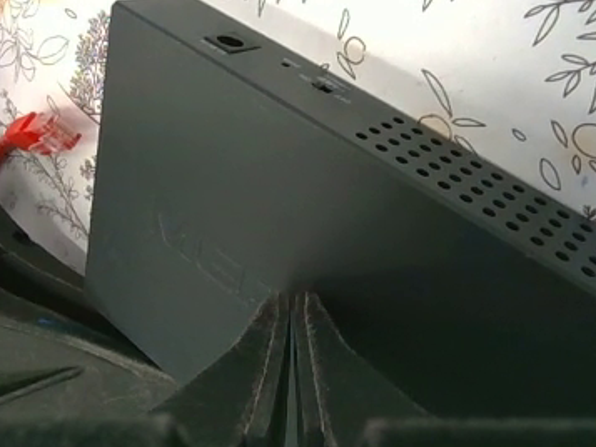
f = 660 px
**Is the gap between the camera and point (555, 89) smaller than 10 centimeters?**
No

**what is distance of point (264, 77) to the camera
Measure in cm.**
Its depth is about 14 centimeters.

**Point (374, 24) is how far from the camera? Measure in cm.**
Around 15 centimeters.

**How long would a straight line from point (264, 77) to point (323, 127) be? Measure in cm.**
Roughly 2 centimeters in a straight line.

